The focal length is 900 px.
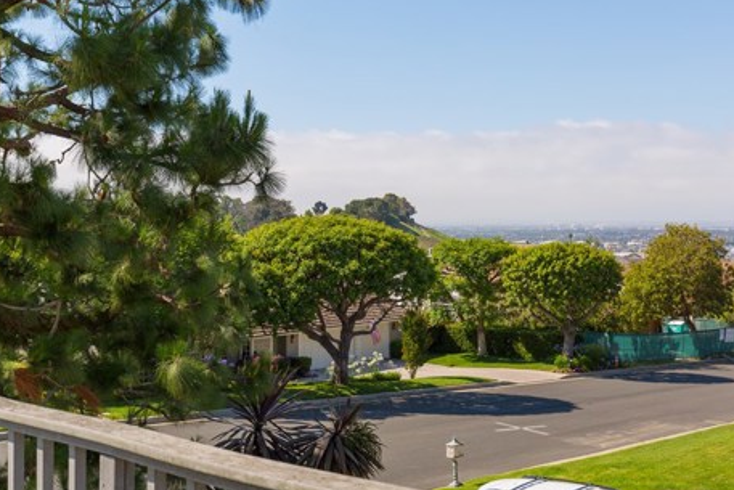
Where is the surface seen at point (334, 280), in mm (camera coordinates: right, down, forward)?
(-1014, 1118, 28484)

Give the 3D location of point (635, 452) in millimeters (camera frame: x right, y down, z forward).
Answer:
(5634, 4349, 18849)

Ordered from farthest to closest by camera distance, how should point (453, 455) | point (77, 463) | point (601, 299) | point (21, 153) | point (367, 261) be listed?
point (601, 299)
point (367, 261)
point (453, 455)
point (21, 153)
point (77, 463)

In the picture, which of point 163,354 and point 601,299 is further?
point 601,299

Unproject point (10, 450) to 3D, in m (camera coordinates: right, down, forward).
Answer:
(-0.88, 0.51, 2.25)

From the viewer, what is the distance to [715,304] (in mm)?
40698

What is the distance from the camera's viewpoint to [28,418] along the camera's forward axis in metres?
2.18

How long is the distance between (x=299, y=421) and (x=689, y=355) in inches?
994

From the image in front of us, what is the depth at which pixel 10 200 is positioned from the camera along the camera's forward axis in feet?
19.5

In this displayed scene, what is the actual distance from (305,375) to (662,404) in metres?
13.7

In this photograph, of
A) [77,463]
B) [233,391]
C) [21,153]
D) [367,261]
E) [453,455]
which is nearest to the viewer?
[77,463]

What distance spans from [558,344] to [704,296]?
7.44 m

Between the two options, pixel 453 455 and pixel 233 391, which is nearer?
pixel 233 391

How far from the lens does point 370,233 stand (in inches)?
1169

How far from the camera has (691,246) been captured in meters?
40.6

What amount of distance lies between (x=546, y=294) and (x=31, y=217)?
31048 millimetres

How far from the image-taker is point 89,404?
20.6 ft

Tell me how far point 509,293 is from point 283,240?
11476 mm

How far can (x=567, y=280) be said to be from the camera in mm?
35386

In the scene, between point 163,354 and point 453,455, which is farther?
point 453,455

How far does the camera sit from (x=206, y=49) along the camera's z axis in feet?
26.6

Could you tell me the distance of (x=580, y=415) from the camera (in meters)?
24.4

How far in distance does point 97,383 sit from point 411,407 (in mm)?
19521
